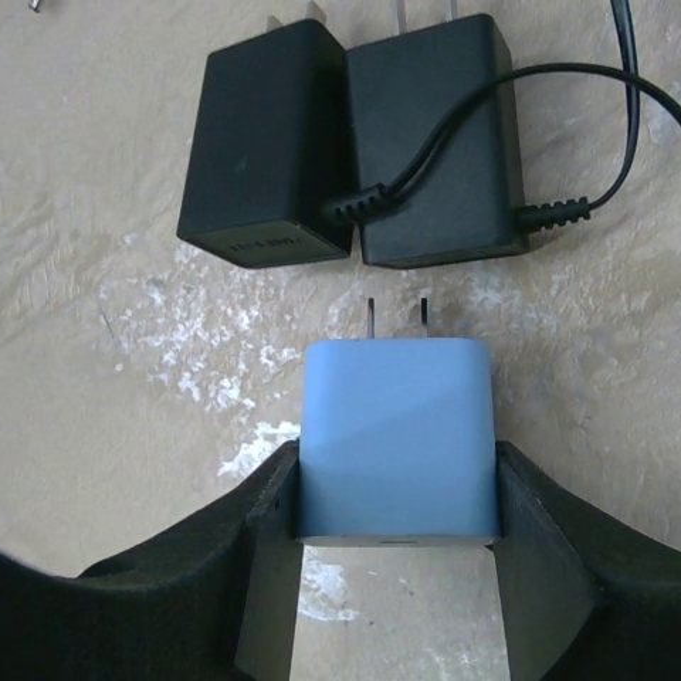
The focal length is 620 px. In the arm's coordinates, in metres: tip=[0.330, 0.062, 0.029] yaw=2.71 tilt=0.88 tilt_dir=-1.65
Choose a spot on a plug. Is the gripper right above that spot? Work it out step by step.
Plug: at (395, 457)
Where the gripper would land: (400, 457)
Offset right in the image ≈ 0.008 m
Offset up in the image ≈ 0.005 m
Image right, in the arm's axes = (cos(yaw), sin(yaw)) = (cos(2.71), sin(2.71)) = (-0.908, 0.418)
Image up, in the arm's axes = (-sin(yaw), cos(yaw)) = (-0.418, -0.908)
Move = offset right × image right + offset up × image up = 0.008 × (-0.908, 0.418) + 0.005 × (-0.418, -0.908) = (-0.009, -0.001) m
Goal = tip + move = (0.330, 0.062) + (-0.009, -0.001) = (0.321, 0.061) m
Distance to move = √((-0.009)² + (-0.001)²) = 0.009 m
Lined up (within 0.02 m)? 0.009 < 0.02, so yes
